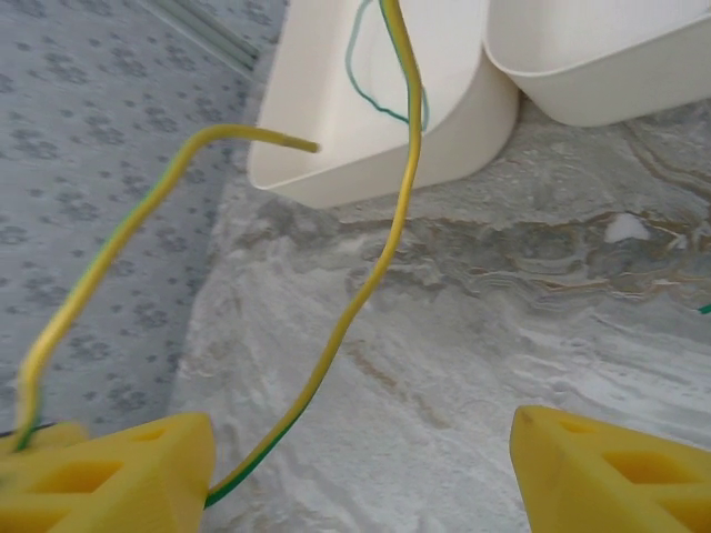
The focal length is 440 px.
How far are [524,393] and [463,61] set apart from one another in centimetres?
27.9

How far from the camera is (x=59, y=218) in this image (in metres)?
0.549

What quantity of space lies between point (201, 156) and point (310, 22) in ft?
0.997

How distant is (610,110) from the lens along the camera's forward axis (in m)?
0.247

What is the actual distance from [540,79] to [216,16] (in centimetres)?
64.9

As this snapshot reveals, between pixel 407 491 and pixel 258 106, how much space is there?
22.11 inches

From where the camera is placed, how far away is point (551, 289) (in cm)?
26.6

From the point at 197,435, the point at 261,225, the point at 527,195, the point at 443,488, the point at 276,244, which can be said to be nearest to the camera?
the point at 197,435

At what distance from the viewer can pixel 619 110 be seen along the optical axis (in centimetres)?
24.6

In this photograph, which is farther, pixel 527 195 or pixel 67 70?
pixel 67 70

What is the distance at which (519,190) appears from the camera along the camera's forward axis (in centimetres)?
30.2

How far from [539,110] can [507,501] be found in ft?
0.849

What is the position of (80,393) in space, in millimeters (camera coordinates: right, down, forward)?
(-353, 162, 549)

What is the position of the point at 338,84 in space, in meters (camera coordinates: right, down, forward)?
(-0.022, -0.210, 0.499)

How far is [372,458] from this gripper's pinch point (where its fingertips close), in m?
0.250

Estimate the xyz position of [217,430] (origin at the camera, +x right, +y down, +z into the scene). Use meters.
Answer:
(-0.152, 0.178, 0.470)

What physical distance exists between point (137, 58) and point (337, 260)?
0.487 m

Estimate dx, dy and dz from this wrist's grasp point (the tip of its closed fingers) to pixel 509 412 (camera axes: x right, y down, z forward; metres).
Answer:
(0.091, 0.053, 0.168)

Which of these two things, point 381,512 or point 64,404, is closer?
point 381,512

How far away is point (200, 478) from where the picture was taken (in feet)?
0.290

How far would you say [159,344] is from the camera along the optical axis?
625mm

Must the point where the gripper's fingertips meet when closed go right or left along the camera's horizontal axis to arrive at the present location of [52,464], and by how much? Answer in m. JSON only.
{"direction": "left", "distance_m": 0.051}

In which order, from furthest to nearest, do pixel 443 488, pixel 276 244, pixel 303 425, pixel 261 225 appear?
pixel 261 225 → pixel 276 244 → pixel 303 425 → pixel 443 488

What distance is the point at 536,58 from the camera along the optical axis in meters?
0.302

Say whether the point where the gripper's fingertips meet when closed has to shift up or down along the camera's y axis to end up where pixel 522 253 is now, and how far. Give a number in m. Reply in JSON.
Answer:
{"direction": "up", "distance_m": 0.044}

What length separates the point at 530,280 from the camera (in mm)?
277

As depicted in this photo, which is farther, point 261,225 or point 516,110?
point 261,225
